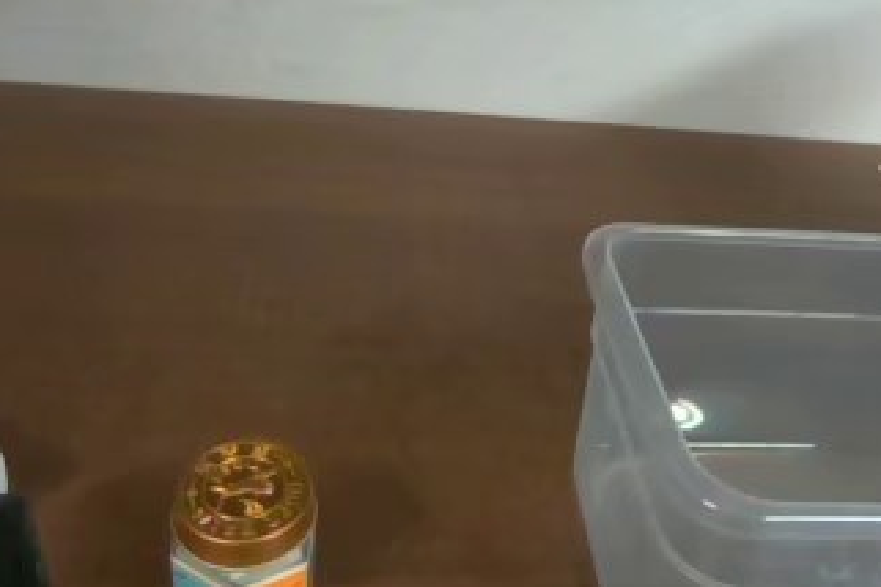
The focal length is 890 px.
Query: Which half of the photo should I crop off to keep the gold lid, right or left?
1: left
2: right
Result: 2
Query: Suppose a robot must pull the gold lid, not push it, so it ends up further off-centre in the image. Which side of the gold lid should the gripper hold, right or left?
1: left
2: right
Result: 1
